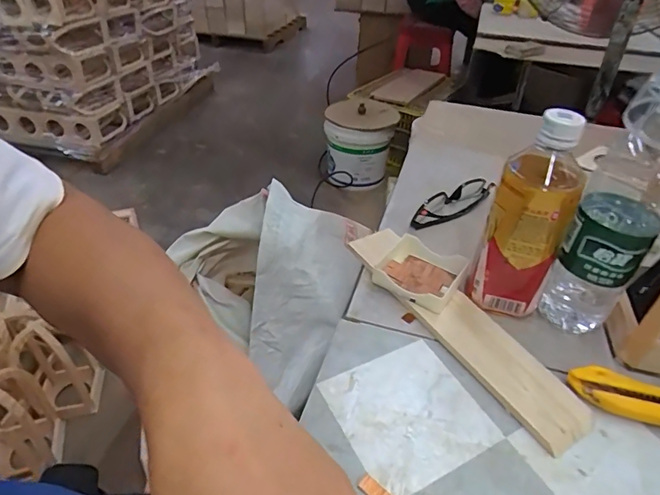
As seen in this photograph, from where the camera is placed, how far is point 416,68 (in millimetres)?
2343

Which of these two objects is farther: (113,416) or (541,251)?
(113,416)

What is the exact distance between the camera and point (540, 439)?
32.4 cm

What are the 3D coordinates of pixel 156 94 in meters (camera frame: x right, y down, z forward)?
(-0.848, -0.749, 2.250)

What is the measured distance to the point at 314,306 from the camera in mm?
627

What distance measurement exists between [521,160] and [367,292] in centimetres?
18.4

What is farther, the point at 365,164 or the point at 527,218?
the point at 365,164

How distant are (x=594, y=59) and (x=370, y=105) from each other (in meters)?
0.874

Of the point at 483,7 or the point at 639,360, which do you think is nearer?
the point at 639,360

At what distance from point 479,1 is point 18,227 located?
2.113 m

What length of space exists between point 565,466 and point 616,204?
0.222m

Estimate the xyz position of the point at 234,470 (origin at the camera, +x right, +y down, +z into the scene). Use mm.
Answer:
(-41, 97, 197)

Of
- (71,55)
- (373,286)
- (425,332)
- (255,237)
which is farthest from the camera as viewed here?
(71,55)

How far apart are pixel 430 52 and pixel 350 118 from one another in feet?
2.733

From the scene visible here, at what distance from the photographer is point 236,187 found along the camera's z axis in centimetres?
235.9

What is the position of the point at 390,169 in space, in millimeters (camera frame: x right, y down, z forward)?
(269, -345, 1984)

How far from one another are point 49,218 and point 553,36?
1361mm

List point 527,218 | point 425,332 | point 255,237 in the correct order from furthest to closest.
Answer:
point 255,237 → point 425,332 → point 527,218

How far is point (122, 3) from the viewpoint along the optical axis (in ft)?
6.589

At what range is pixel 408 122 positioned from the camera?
188.9 centimetres

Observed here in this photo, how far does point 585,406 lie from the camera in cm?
34.5

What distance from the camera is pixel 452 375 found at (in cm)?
37.1

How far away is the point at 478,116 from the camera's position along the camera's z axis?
83.9cm
